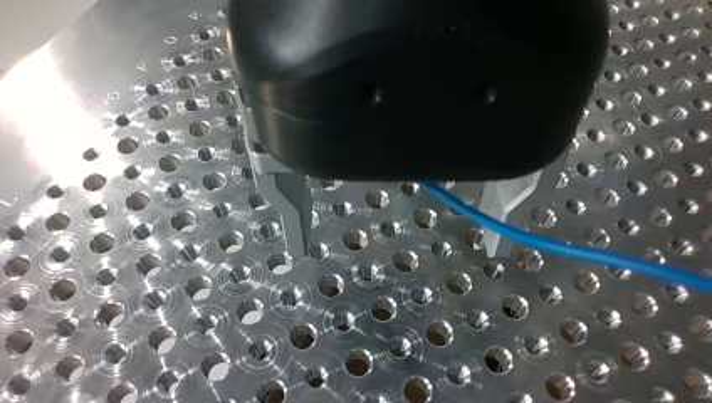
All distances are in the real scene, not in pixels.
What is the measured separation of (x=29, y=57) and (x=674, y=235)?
283mm

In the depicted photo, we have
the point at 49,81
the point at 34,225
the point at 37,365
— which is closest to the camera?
the point at 37,365

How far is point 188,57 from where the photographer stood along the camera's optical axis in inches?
9.24

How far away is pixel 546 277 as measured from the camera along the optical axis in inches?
7.16

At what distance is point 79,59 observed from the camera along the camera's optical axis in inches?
9.14

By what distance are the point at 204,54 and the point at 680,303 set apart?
22.0 centimetres

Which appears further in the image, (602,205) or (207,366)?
(602,205)

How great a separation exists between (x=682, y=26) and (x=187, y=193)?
25.3cm

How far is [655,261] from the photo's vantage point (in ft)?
0.615

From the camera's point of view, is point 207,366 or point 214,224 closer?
point 207,366

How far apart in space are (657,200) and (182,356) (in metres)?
0.185

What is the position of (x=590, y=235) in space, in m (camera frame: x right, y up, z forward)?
(0.085, -0.007, 0.192)

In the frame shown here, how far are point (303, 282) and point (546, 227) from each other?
93mm

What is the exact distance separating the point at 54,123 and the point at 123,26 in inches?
2.50

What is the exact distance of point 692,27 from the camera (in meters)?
0.258

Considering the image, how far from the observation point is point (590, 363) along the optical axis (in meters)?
0.166

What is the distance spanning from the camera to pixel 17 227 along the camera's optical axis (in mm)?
186

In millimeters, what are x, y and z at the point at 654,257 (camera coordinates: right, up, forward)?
(107, -15, 188)

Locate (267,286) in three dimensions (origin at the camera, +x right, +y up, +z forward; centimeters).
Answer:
(-3.3, -2.4, 17.7)

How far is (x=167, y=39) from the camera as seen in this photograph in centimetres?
24.1

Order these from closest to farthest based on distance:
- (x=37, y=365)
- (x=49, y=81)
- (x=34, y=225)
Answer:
(x=37, y=365) < (x=34, y=225) < (x=49, y=81)

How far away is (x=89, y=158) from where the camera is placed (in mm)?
203

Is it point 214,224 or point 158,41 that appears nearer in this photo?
point 214,224
